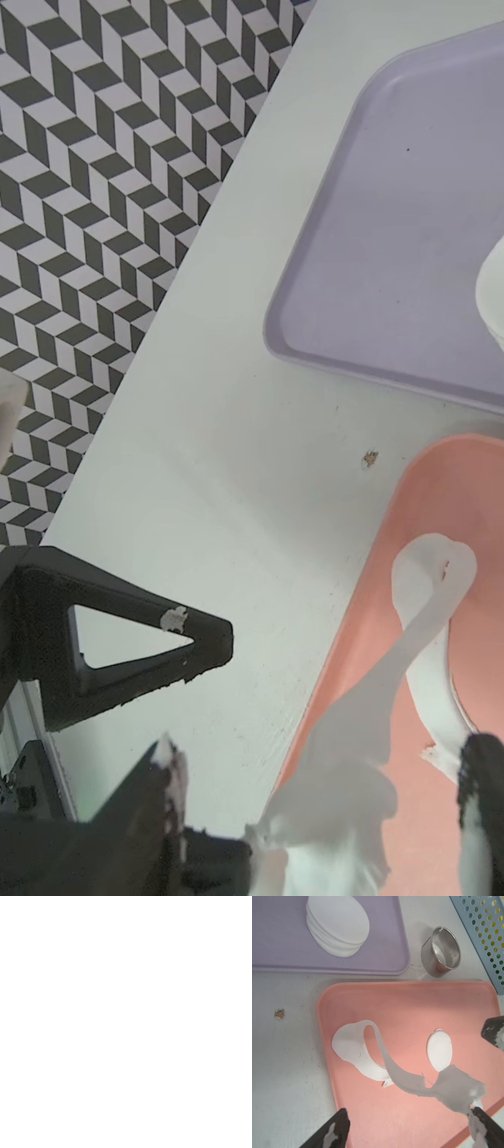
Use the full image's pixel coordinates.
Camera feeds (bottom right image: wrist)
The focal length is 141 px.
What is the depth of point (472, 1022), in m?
0.326
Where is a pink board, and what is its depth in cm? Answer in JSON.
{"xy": [408, 1005], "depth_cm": 24.8}
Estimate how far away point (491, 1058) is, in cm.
34.4
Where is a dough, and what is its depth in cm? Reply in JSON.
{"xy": [351, 1046], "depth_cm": 19.4}
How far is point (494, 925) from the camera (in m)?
0.309
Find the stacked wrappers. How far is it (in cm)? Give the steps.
Location: (337, 924)
Edge pixels: (308, 926), (369, 926)
Size in pixels = 369 - 308 = 61 px
True size ~ 7.5 cm
Depth = focal length * true size / size in pixels = 141 * 7.5 / 61 = 17.3 cm
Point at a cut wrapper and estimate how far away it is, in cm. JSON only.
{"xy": [439, 1050], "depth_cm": 26.5}
